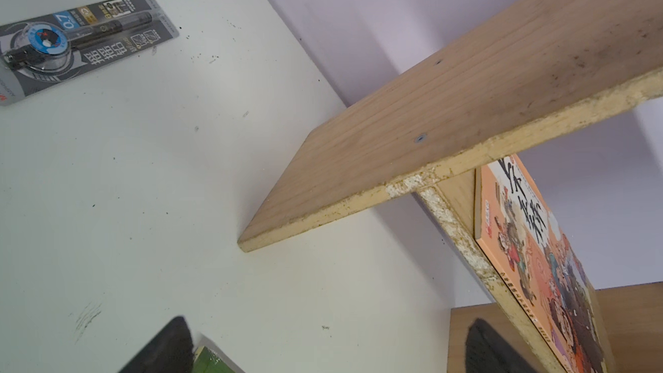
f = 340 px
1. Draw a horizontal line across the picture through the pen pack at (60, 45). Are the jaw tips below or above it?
Below.
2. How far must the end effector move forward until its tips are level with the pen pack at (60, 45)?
8.7 inches.
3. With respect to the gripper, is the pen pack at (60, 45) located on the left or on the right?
Left.
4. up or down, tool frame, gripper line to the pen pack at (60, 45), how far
1.1 inches up.
